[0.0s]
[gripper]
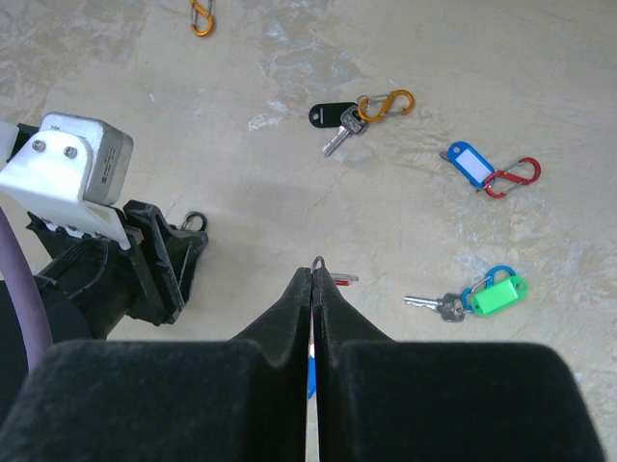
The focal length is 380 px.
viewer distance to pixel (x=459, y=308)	0.330 m
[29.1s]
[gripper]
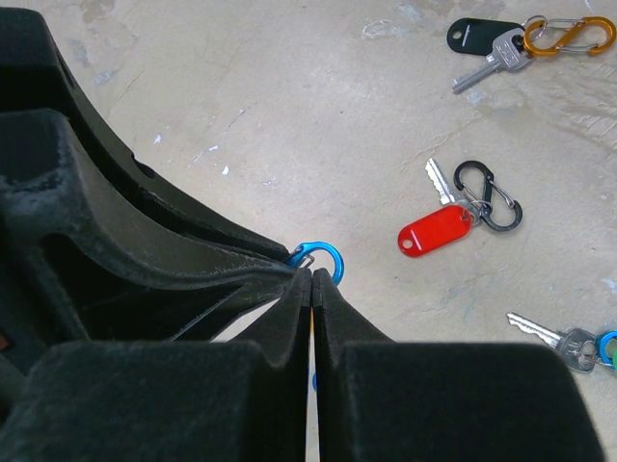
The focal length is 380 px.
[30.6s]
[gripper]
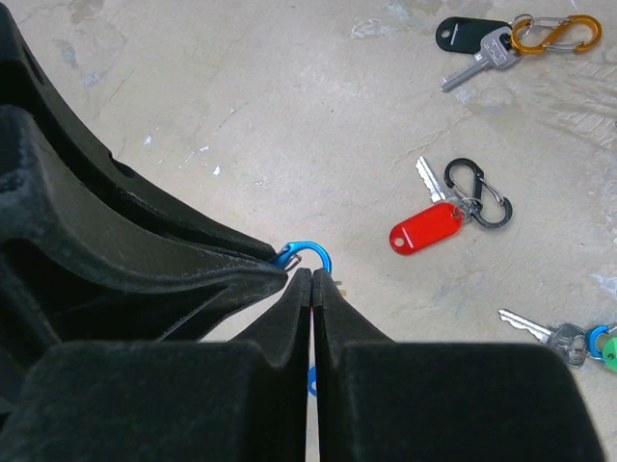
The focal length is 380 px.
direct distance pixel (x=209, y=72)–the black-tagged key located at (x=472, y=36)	0.195 m
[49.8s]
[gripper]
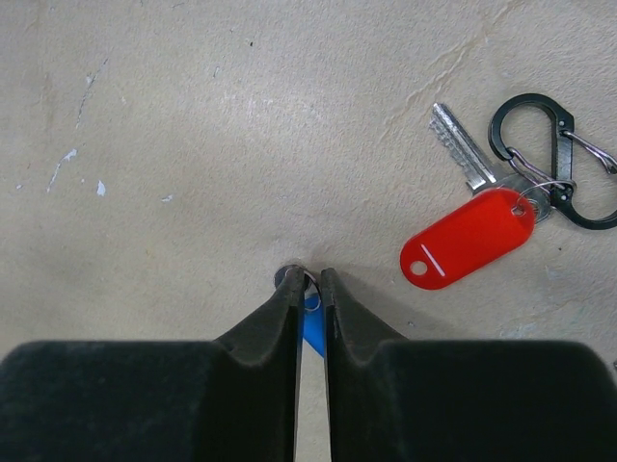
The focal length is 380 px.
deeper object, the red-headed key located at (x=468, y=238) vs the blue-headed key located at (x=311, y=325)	the blue-headed key
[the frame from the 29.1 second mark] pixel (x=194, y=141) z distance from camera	0.305 m
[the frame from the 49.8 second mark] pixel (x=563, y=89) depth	0.116 m
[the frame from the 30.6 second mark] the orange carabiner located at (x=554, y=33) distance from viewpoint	0.230 m
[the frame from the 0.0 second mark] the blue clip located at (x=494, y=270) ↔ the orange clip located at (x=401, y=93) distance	0.177 m
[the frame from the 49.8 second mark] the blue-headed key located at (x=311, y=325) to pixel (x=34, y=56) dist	0.174 m
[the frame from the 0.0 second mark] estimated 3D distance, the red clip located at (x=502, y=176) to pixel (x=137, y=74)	0.364 m
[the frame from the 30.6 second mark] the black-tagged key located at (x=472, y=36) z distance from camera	0.245 m
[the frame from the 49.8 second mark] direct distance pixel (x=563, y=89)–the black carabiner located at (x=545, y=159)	0.021 m
